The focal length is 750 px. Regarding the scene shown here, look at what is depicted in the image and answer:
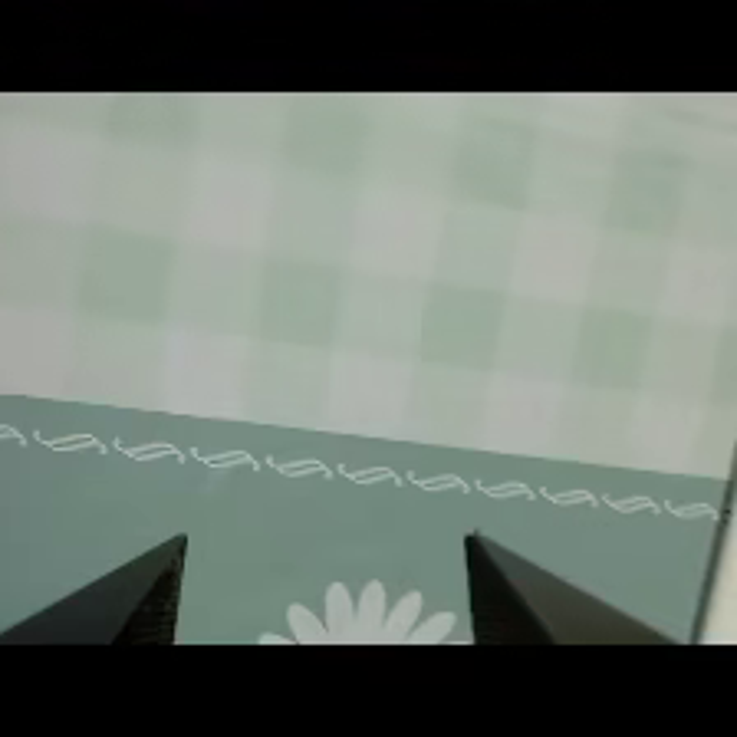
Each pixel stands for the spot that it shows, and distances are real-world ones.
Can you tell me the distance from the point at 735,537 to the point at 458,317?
202 millimetres

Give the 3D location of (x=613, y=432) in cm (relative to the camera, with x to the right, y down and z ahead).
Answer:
(15.5, 1.2, 39.7)

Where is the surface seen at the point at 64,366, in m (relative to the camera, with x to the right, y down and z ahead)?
(-0.116, -0.020, 0.343)

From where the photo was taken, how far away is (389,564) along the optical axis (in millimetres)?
381

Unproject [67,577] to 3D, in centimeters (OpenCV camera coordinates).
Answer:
(-11.7, 7.8, 35.1)

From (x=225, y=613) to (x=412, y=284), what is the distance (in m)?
0.18

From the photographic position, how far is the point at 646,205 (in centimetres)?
38.5

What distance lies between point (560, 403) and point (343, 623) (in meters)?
0.16

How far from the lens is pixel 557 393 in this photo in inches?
15.32

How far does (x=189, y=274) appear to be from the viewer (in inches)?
13.74

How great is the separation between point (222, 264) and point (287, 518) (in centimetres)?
12.6

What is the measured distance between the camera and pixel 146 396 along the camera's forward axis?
35.1 centimetres

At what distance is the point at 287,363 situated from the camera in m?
0.36

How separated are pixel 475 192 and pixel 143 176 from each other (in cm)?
15.8

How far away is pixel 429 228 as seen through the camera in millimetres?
367

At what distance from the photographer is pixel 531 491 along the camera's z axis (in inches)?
15.46

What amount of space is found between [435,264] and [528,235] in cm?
5.0

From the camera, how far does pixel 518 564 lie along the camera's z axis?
173 millimetres
